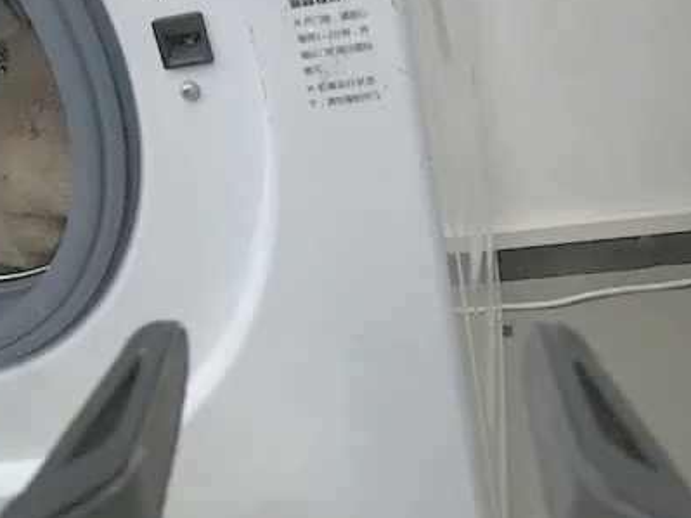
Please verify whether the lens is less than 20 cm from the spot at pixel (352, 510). Nope
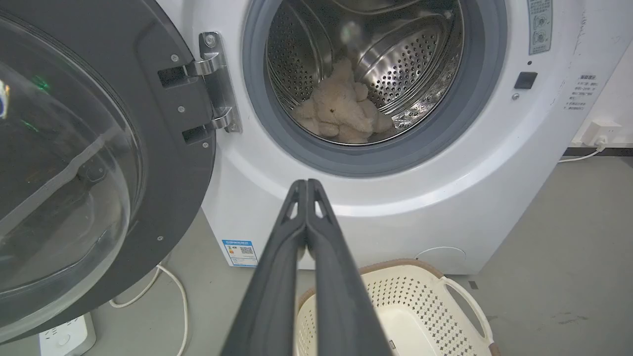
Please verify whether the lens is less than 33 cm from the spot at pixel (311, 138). Nope
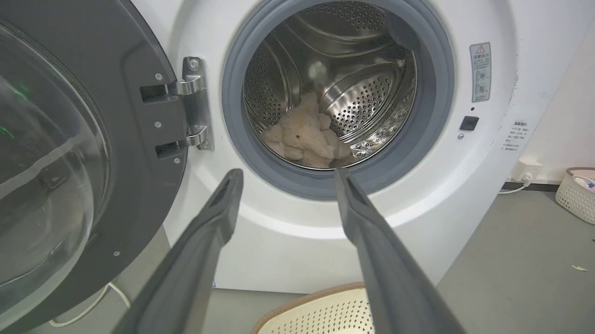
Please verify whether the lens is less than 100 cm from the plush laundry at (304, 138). Yep
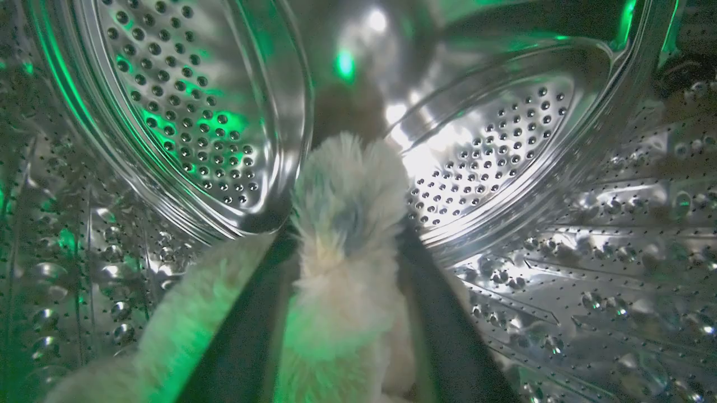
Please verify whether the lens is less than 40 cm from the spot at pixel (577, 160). Yep
